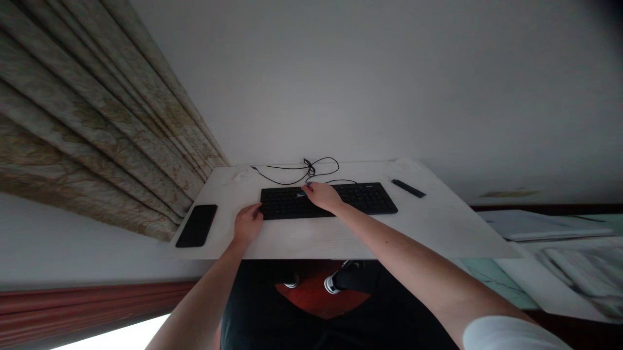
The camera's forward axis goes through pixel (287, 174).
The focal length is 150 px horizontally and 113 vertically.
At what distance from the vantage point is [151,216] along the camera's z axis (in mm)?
375

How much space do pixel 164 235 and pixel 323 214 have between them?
47.4cm

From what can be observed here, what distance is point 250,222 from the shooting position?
0.409 meters

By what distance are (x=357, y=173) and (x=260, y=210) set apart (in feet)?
1.320

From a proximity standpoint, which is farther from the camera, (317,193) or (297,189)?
(297,189)

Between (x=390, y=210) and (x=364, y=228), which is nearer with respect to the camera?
(x=364, y=228)

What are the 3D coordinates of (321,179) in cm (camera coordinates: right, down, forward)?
(12.8, 2.7, 57.6)

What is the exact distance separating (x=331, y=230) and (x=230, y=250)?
0.259 meters

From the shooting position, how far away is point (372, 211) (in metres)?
0.457

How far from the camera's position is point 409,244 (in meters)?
0.253

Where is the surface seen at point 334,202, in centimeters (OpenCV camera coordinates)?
(11.5, 9.0, 37.1)

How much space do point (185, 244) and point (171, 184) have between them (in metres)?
0.228

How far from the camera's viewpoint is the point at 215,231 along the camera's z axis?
0.453 m

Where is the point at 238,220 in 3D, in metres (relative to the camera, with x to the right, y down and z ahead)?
(-0.134, 0.168, 0.414)

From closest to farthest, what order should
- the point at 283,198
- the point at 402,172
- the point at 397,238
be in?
the point at 397,238 < the point at 283,198 < the point at 402,172

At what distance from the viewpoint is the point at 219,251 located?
41.6cm

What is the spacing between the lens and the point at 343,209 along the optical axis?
0.354 meters

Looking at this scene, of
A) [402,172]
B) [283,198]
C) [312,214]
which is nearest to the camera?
[312,214]

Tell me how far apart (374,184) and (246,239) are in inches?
17.91

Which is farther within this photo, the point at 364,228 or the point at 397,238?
the point at 364,228

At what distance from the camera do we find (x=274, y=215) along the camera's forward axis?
1.509ft

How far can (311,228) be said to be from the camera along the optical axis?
1.363ft

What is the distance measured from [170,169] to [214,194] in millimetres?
192
